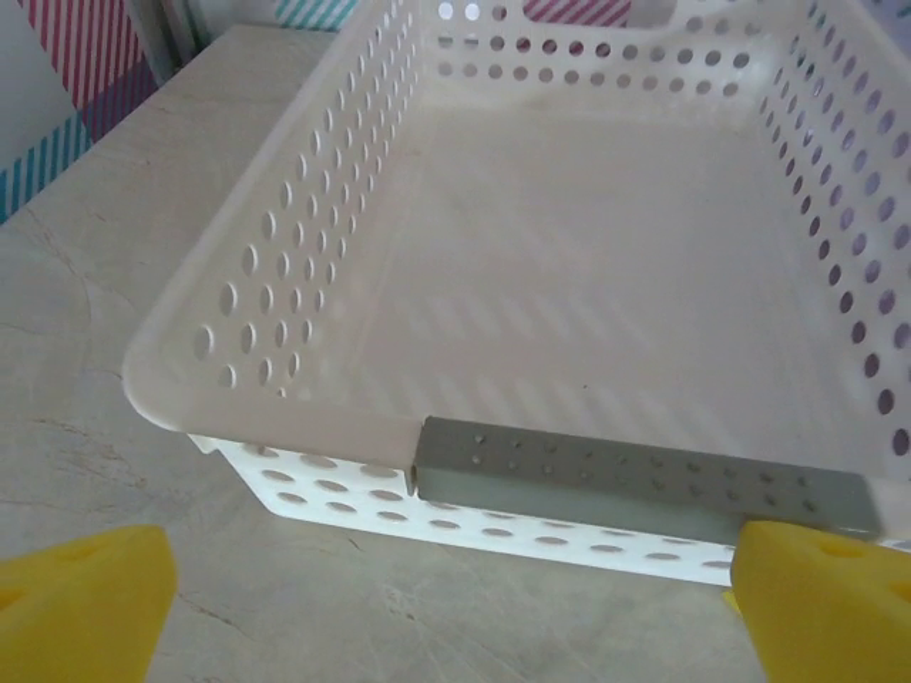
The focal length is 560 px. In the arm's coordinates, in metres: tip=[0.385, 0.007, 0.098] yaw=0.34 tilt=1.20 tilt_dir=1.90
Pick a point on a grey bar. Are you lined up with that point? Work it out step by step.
Grey bar: at (564, 477)
Where the gripper would land if it went straight down: (445, 666)
Offset right in the picture ≈ 0.019 m
Offset up in the picture ≈ 0.011 m
Picture right, in the arm's axes = (cos(yaw), sin(yaw)) = (cos(0.34), sin(0.34)) = (0.943, 0.333)
Picture up, in the arm's axes = (-sin(yaw), cos(yaw)) = (-0.333, 0.943)
Move = offset right * picture right + offset up * picture up = 0.019 * (0.943, 0.333) + 0.011 * (-0.333, 0.943) = (0.014, 0.017) m
Target = tip + move = (0.385, 0.007) + (0.014, 0.017) = (0.399, 0.024) m
Distance to move = sqrt(0.014^2 + 0.017^2) = 0.022 m
Lined up (within 0.02 m)? 0.022 >= 0.02, so no
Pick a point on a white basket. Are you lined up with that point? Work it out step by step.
White basket: at (608, 234)
Where the gripper would land if it went straight down: (445, 666)
Offset right in the picture ≈ 0.076 m
Offset up in the picture ≈ 0.176 m
Picture right, in the arm's axes = (cos(yaw), sin(yaw)) = (cos(0.34), sin(0.34)) = (0.943, 0.333)
Picture up, in the arm's axes = (-sin(yaw), cos(yaw)) = (-0.333, 0.943)
Move = offset right * picture right + offset up * picture up = 0.076 * (0.943, 0.333) + 0.176 * (-0.333, 0.943) = (0.013, 0.191) m
Target = tip + move = (0.385, 0.007) + (0.013, 0.191) = (0.398, 0.198) m
Distance to move = sqrt(0.013^2 + 0.191^2) = 0.191 m
Lined up (within 0.02 m)? 0.191 >= 0.02, so no
